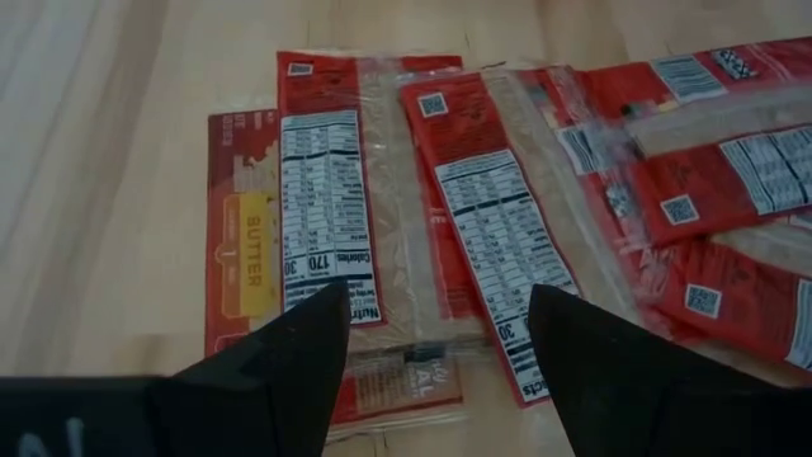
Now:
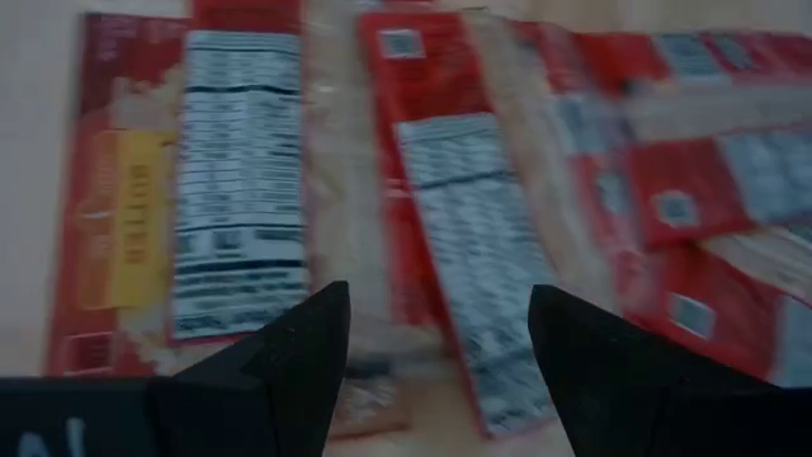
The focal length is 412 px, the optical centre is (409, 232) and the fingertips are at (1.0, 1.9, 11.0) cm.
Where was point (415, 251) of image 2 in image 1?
[457, 262]
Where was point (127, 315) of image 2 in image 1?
[253, 321]
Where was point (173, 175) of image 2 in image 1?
[277, 221]
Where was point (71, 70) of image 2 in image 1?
[206, 156]
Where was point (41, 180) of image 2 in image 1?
[193, 233]
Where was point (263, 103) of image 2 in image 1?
[335, 163]
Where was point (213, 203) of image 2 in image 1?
[306, 238]
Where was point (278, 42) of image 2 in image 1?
[341, 117]
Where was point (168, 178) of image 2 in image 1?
[273, 223]
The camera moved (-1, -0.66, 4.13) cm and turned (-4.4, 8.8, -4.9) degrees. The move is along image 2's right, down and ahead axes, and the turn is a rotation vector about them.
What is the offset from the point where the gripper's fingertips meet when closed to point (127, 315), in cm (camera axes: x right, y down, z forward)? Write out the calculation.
Same point in image 1: (253, 321)
Lens distortion: small
Without the rotation = (253, 321) rotated by (4.4, -8.8, 4.9) degrees = (172, 277)
Disparity in x = 172 - 127 = 45 px
Pixels from centre = 172 - 409 = -237 px
Depth = (focal length · move right - pixels from centre · move ahead) / disparity = (412 · (-1) - (-237) · 4.13) / 45 = (-412 - (-978.81)) / 45 = 566.81 / 45 = 12.6 cm
Right of the camera = (x - centre x) · depth / focal length = (127 - 409) · 12.6 / 412 = -8.6 cm
Down from the camera = (y - centre y) · depth / focal length = (315 - 232) · 12.6 / 412 = 2.5 cm
Offset = (right, down, depth) - fingertips = (-8.6, 2.5, 12.6) - (1.0, 1.9, 11.0) = (-9.6, 0.6, 1.6) cm
Between the fingers? no
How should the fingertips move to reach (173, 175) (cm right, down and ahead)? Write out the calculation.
Same point in image 1: (277, 221)
Lens distortion: small
Without the rotation = (277, 221) rotated by (4.4, -8.8, 4.9) degrees = (205, 173)
Disparity in x = 205 - 173 = 32 px
Pixels from centre = 205 - 409 = -204 px
Depth = (focal length · move right - pixels from centre · move ahead) / disparity = (412 · (-1) - (-204) · 4.13) / 32 = (-412 - (-842.52)) / 32 = 430.52 / 32 = 13.5 cm
Right of the camera = (x - centre x) · depth / focal length = (173 - 409) · 13.5 / 412 = -7.7 cm
Down from the camera = (y - centre y) · depth / focal length = (175 - 232) · 13.5 / 412 = -1.9 cm
Offset = (right, down, depth) - fingertips = (-7.7, -1.9, 13.5) - (1.0, 1.9, 11.0) = (-8.7, -3.8, 2.5) cm
Between the fingers? no
